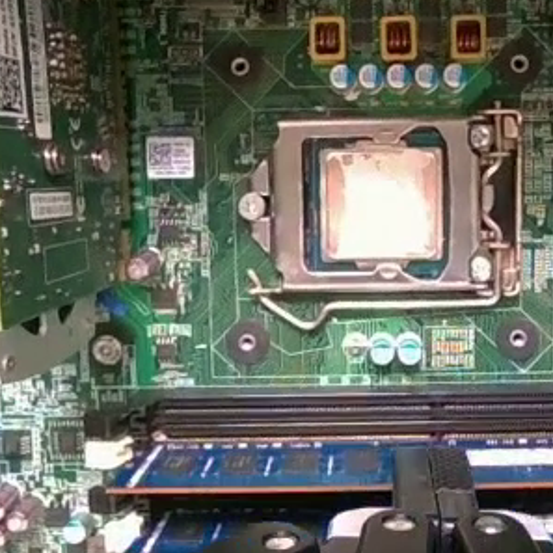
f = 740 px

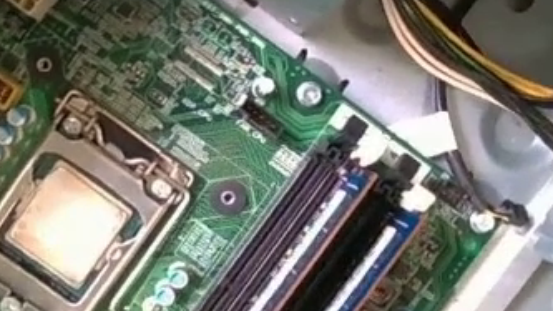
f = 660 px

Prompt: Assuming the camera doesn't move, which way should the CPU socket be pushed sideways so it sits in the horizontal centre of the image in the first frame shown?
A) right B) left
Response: B) left

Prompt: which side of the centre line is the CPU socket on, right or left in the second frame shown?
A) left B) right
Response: A) left

